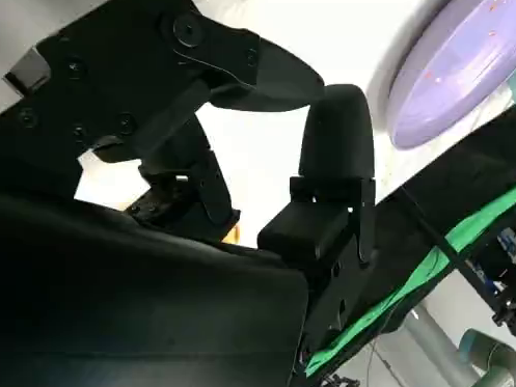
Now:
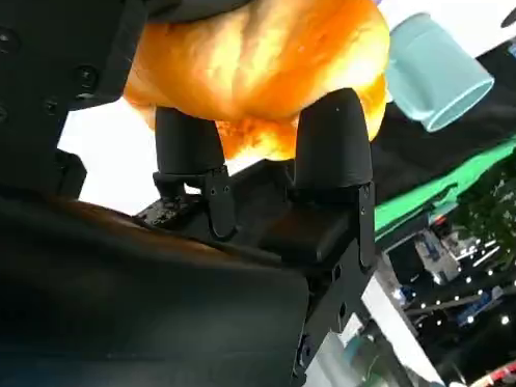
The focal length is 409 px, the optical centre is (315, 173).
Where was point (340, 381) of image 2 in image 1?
[456, 377]
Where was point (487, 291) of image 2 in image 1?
out of view
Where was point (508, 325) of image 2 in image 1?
out of view
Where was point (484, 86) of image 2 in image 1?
out of view
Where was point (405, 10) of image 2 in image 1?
out of view
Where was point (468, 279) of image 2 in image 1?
out of view
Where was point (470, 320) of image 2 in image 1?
out of view
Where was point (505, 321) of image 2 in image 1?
out of view
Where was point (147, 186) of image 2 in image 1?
hidden
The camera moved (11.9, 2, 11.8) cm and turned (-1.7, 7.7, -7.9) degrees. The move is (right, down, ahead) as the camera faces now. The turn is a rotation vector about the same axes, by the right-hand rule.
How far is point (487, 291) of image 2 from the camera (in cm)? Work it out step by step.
In image 1: out of view, so can't triangulate
Depth by eye ≈ 499.8 cm
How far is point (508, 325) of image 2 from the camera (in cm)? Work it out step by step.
In image 1: out of view, so can't triangulate
Depth by eye ≈ 486.3 cm
